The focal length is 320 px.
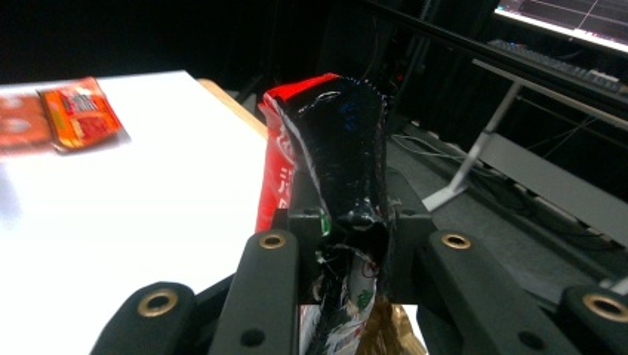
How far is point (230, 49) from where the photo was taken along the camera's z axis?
155.9 centimetres

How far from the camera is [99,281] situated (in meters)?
0.317

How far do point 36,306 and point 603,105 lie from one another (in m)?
1.077

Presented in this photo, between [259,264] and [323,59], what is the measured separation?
163.2 centimetres

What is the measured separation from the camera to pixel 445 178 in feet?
5.992

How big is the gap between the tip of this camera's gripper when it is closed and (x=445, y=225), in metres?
1.550

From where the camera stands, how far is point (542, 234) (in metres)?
1.628

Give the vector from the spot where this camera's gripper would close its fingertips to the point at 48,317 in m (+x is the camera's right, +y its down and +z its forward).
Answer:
(-0.243, 0.118, 0.170)

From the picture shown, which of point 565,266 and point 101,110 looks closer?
point 101,110

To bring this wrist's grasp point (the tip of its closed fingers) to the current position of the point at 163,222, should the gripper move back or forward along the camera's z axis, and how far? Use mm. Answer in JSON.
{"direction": "forward", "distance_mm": 278}

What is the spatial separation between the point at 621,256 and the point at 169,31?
235.7cm

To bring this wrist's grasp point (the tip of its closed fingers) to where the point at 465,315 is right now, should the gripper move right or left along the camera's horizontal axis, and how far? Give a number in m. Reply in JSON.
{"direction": "right", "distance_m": 0.017}

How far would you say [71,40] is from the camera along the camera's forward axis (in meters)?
1.019

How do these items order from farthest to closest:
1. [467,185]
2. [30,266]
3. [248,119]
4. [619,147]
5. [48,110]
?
1. [467,185]
2. [619,147]
3. [248,119]
4. [48,110]
5. [30,266]

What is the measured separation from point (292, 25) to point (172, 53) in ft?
1.857

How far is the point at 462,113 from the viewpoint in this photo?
2028 mm

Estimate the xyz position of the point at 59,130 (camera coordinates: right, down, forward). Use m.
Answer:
(-0.364, -0.066, 0.459)

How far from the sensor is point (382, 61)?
1.567 metres

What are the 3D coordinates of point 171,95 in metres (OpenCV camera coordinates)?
(-0.279, -0.160, 0.629)

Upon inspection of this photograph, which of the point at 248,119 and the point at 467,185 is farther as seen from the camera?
the point at 467,185

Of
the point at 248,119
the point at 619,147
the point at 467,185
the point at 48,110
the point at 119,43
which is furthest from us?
the point at 467,185

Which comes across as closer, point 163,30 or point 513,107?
point 163,30

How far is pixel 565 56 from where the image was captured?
1280mm

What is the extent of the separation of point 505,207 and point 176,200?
180.4cm

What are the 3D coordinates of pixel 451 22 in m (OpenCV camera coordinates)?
(0.806, -0.904, 1.872)

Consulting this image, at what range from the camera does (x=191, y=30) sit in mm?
1330
